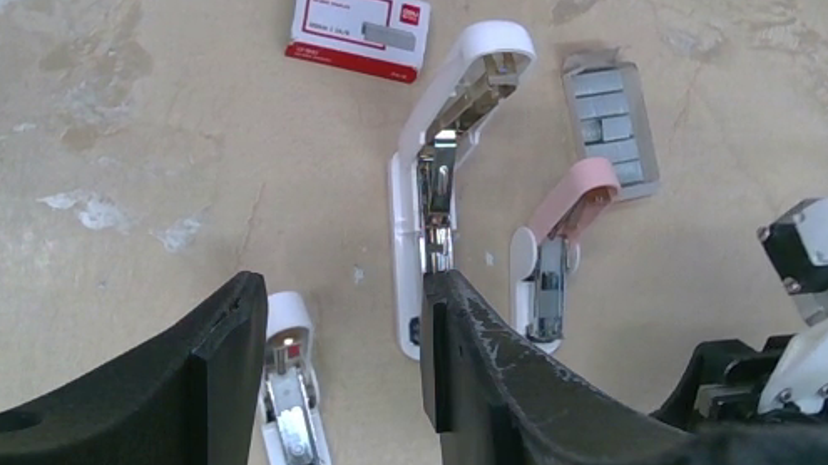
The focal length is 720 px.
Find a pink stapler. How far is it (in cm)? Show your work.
Pixel: (544, 251)
Opposite edges: (515, 231), (579, 256)
Span in the image = √((579 − 515)² + (256 − 231)²) = 69 px
Physical span ≈ 3.5 cm
Depth = focal length × physical span ÷ span in the image = 720 × 3.5 ÷ 69 = 36.5 cm
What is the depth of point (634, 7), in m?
0.429
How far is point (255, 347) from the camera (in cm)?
12.6
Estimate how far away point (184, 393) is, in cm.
8.6
